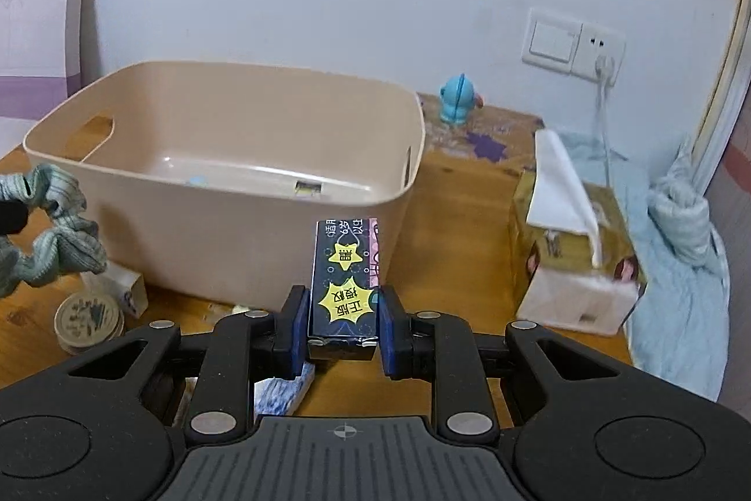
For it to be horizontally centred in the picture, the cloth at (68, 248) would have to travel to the right.
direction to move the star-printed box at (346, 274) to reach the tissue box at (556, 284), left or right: right
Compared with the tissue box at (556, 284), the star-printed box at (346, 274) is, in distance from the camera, closer.
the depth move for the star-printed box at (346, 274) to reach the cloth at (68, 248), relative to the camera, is farther
